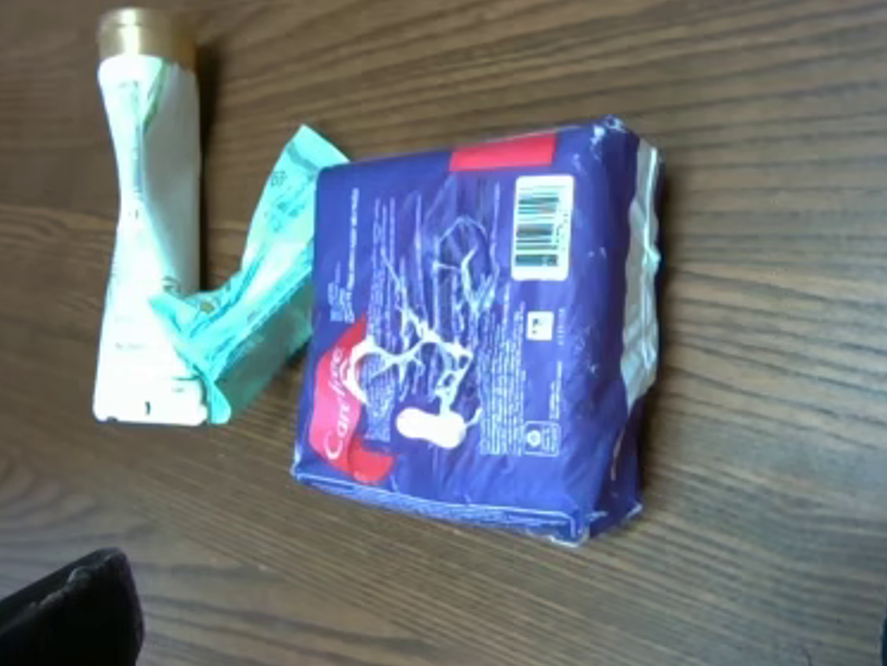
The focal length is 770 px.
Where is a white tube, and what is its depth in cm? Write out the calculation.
Location: (146, 74)
Edge pixels: (149, 10), (149, 422)
Size in pixels = 422 - 10 = 412 px
True size ≈ 21.0 cm
Depth = focal length × true size / size in pixels = 770 × 21.0 / 412 = 39.2 cm
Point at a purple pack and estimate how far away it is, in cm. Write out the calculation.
Location: (479, 377)
Edge pixels: (465, 523), (498, 141)
Size in pixels = √((498 - 465)² + (523 - 141)²) = 383 px
True size ≈ 12.3 cm
Depth = focal length × true size / size in pixels = 770 × 12.3 / 383 = 24.7 cm
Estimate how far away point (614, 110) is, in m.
0.303
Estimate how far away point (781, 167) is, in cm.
26.7
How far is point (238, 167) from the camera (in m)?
0.410
